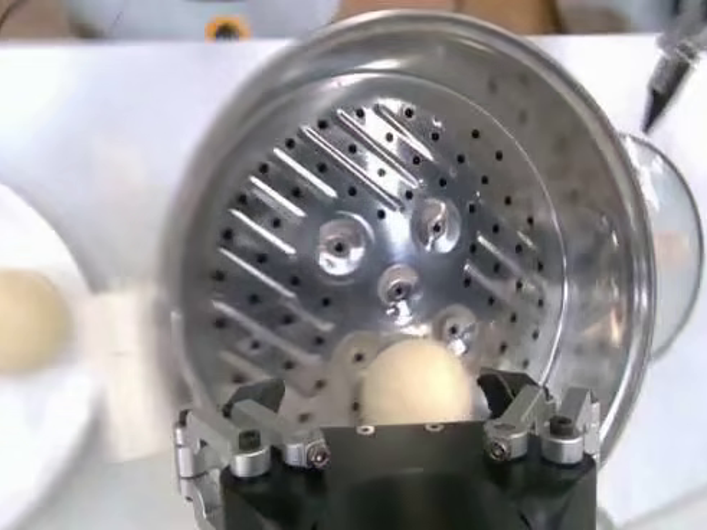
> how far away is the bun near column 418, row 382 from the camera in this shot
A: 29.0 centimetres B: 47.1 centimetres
A
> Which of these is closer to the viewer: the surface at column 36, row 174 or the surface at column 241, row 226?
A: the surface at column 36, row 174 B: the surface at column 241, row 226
B
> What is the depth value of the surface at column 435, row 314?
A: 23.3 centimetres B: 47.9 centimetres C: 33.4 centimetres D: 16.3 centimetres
C
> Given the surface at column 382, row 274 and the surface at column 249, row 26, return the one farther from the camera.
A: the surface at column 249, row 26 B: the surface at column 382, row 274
A
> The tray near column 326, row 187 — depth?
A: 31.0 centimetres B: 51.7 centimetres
A
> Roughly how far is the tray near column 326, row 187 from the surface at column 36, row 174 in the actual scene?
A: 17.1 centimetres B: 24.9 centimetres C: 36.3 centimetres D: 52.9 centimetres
B
